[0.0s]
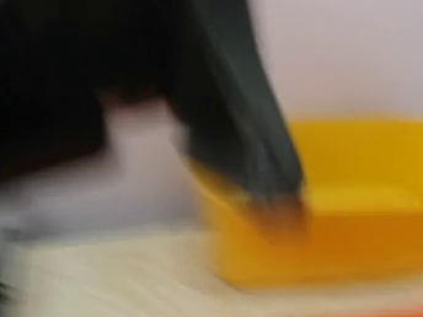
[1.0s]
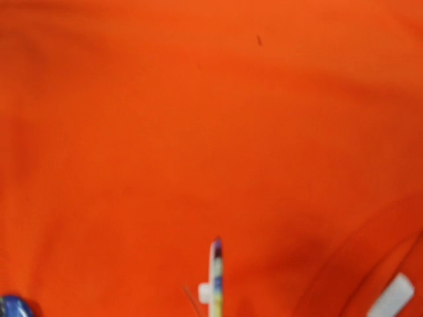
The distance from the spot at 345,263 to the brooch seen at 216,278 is 3.4 inches.
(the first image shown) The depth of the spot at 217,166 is 6.8 inches.
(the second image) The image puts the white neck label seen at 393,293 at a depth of 5.3 inches.
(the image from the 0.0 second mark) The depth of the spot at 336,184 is 31.0 inches.
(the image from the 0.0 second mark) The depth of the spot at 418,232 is 23.7 inches.
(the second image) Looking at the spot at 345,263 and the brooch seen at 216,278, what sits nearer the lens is the brooch seen at 216,278.
